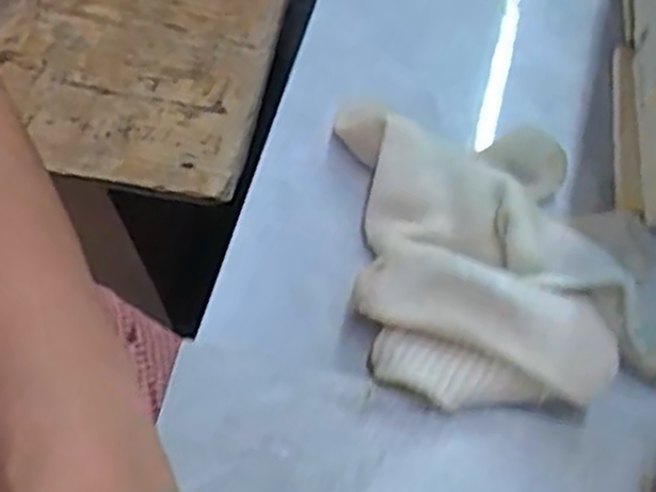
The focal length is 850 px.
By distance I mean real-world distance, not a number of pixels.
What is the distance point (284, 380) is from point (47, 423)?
0.270 ft

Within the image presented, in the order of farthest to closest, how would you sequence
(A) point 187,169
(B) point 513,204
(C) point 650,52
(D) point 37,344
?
1. (A) point 187,169
2. (C) point 650,52
3. (B) point 513,204
4. (D) point 37,344

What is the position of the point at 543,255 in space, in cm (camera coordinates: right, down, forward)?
(7.2, 0.3, 28.0)

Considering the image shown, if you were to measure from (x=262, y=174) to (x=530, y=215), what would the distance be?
10.2cm

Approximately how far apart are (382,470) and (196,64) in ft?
1.415

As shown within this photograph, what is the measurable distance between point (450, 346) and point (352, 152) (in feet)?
0.286

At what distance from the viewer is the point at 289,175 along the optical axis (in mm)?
324

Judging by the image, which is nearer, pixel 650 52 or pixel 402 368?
pixel 402 368

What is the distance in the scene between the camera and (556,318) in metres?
0.266

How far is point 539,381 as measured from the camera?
265mm

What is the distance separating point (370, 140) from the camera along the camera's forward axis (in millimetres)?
307

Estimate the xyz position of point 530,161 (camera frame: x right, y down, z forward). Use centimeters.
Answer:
(7.5, -3.1, 31.3)

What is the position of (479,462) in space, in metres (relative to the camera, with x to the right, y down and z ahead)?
(0.049, 0.070, 0.273)

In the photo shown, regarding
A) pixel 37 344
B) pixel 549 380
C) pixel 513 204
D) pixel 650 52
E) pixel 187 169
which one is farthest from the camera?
pixel 187 169

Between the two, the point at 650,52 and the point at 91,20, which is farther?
the point at 91,20

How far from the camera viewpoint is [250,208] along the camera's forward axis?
31.9 cm

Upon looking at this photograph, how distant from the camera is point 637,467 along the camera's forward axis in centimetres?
27.2

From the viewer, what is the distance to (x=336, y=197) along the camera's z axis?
318mm

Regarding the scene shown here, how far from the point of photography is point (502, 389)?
27.2 cm

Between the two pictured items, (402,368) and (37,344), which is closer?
(37,344)

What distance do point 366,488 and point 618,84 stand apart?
0.644ft

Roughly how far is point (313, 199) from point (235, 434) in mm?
94

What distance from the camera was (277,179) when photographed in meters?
0.324
